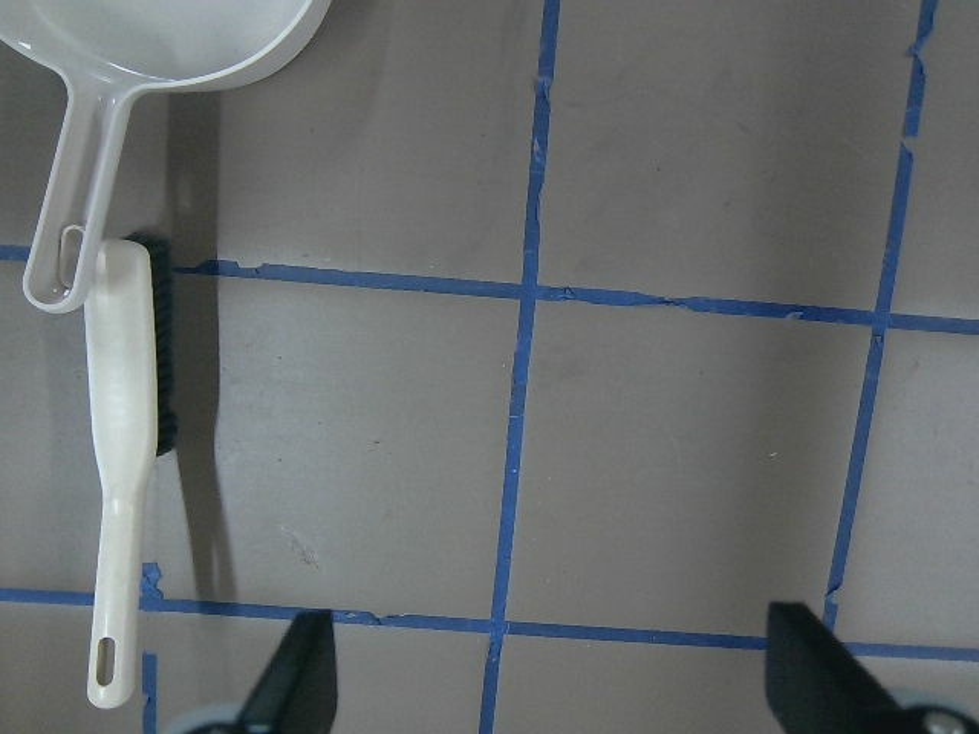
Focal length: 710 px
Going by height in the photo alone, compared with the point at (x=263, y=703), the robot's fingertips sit higher.
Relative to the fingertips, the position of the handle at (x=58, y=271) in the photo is higher.
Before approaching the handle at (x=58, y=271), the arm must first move 24.5 cm to the left and 8.4 cm up.
